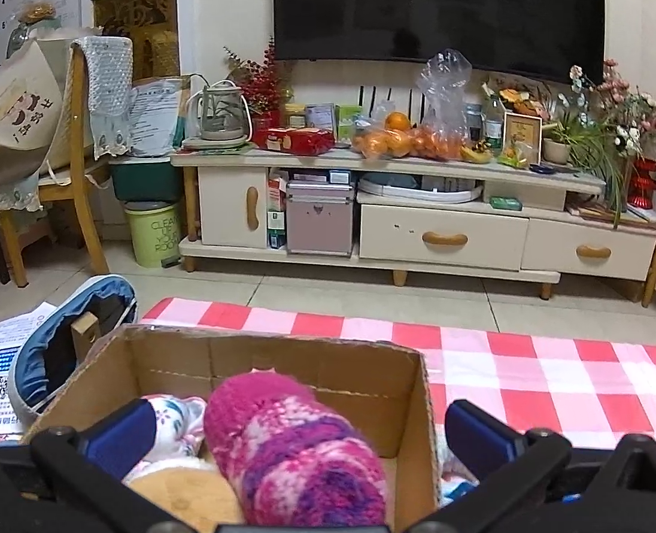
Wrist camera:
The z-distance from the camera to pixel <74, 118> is one hundred seventeen centimetres.
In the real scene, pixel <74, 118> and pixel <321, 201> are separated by eighty-one centimetres, point to point.
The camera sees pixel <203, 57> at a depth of one hundred forty-seven centimetres.
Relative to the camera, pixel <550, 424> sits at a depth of thirty-three centimetres.
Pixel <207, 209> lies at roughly one hundred forty-one centimetres from the camera.
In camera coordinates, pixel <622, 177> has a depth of one hundred twenty-five centimetres.
